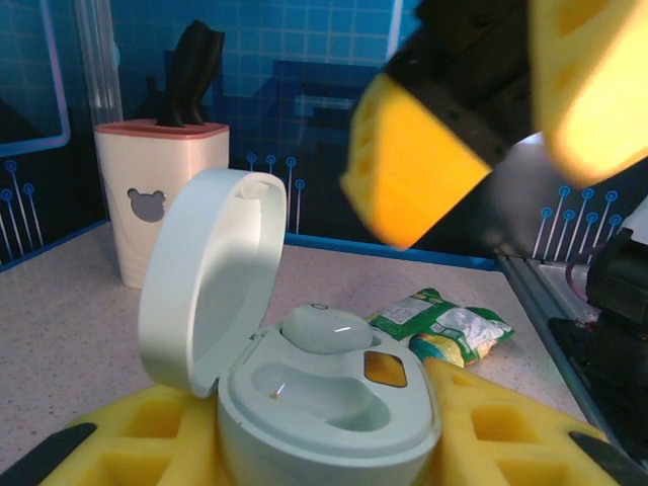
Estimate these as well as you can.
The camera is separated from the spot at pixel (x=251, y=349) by 8 cm.
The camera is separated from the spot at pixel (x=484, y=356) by 43 cm.
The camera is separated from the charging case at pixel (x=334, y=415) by 7 cm.
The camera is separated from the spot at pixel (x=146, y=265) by 49 cm.
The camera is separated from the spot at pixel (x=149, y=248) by 48 cm.
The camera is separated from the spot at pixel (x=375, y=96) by 15 cm.
